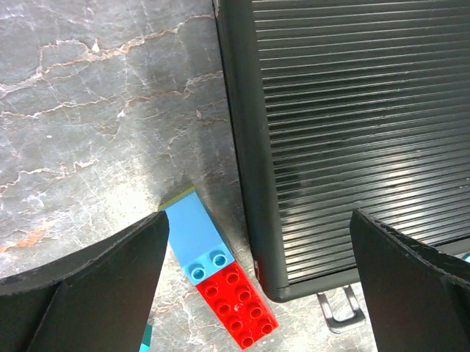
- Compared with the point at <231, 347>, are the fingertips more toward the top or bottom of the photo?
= Top
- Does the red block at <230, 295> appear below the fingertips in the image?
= Yep
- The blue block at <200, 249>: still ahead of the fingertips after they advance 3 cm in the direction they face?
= Nope
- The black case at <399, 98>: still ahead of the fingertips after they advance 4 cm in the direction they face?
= Yep
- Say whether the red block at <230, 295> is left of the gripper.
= Yep
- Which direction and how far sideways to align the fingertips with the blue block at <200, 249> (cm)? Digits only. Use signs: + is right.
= -3.9
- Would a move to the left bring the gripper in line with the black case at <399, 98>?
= Nope
